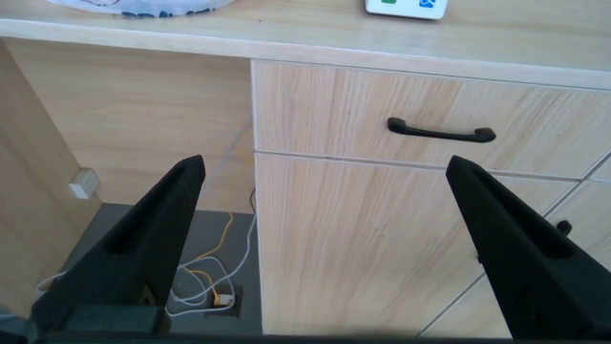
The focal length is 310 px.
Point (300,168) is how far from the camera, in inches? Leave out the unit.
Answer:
17.8
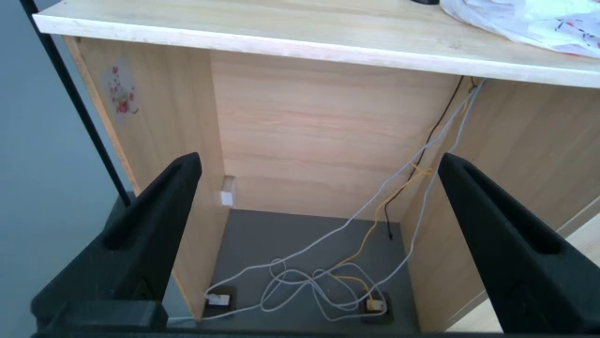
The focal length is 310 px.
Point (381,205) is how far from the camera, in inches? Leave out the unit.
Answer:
49.7
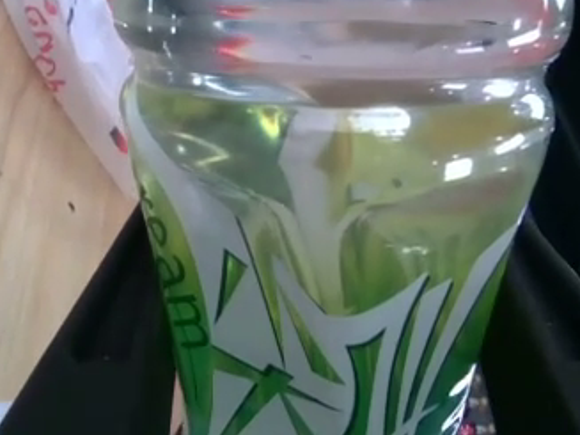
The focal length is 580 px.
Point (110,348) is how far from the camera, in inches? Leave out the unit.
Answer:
3.4
